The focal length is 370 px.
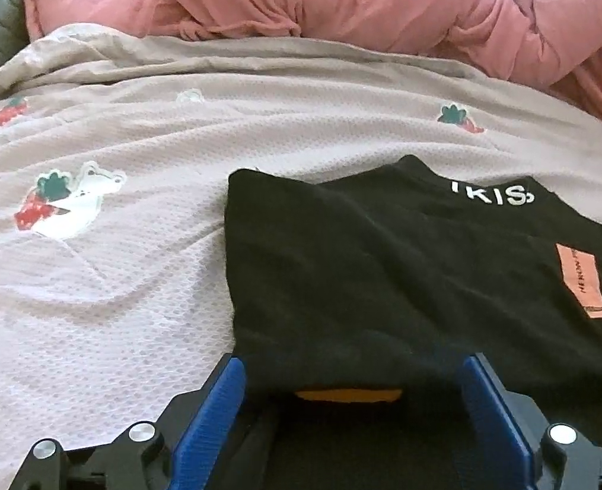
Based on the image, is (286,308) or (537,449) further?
(286,308)

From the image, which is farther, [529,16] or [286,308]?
[529,16]

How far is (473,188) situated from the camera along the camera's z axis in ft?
0.933

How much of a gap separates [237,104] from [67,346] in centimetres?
29.7

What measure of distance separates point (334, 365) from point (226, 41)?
1.475 ft

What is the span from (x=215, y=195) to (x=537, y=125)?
0.446m

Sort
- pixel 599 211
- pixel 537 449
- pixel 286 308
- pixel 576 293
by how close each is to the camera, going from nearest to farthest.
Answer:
pixel 537 449 < pixel 286 308 < pixel 576 293 < pixel 599 211

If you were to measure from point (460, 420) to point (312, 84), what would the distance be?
379mm

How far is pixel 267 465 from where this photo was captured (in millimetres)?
123

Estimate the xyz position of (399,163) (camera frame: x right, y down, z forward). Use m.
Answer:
(0.081, -0.069, 0.292)

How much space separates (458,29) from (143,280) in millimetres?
511

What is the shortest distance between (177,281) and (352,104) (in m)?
0.275

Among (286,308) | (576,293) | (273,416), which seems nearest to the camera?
(273,416)

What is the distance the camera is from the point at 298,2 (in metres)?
0.407

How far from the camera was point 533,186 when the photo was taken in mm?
298

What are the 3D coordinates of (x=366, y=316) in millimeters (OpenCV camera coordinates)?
(30, 33, 165)

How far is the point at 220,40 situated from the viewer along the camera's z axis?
435mm

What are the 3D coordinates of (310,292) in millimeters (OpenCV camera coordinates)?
(4, 23, 177)

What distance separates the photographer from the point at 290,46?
0.431 meters

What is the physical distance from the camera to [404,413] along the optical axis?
0.477 ft

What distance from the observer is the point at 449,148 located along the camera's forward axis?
324 mm

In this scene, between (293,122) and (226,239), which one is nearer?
(226,239)

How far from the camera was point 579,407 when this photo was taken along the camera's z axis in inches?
5.56
